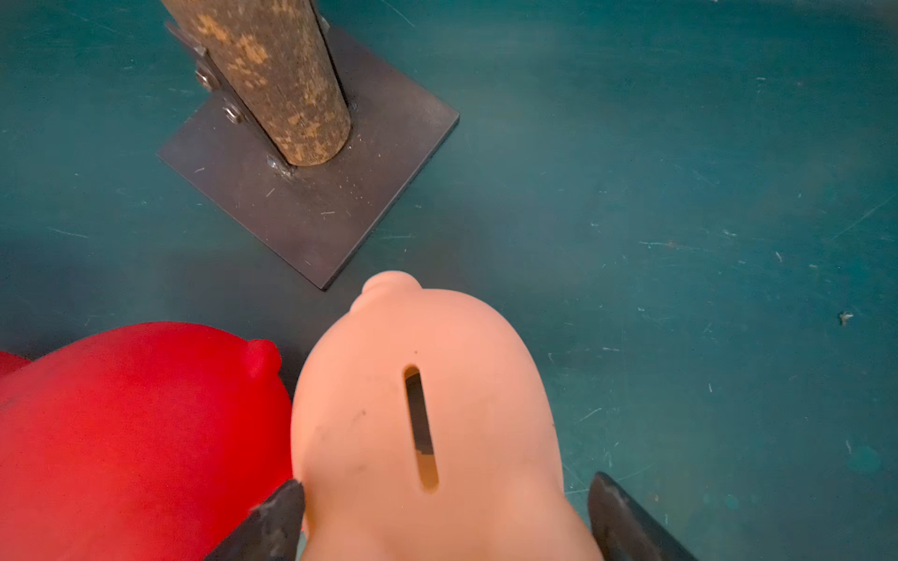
Q1. In order to align with the red piggy bank near (135, 437), should the arm translate left or right?
A1. left

Q2. Determine, in the wrist camera frame, whether the TCP must shift up or down to point straight at the tree trunk near (281, 82).
A2. up

Q3. What's the lateral misalignment of the tree trunk near (281, 82) relative to the jaws? Give it in centimeters. Round it. Just the number. Positive means right.
A3. -7

Q4. Quick one: depth of the red piggy bank near (135, 437)? Give it in centimeters. Round it. Just the number.
A4. 10

